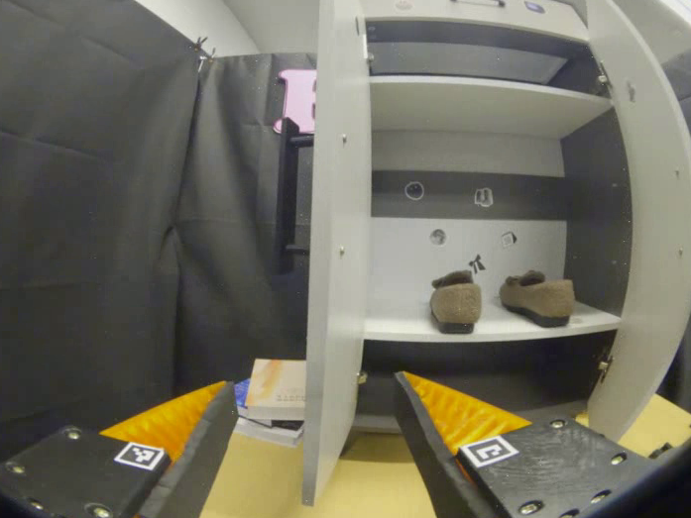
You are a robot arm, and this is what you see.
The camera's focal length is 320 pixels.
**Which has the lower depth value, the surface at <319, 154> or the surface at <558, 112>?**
surface at <319, 154>

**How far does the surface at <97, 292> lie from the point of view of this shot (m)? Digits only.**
0.629

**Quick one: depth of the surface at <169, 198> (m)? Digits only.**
0.881

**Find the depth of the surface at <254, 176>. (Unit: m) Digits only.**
0.951

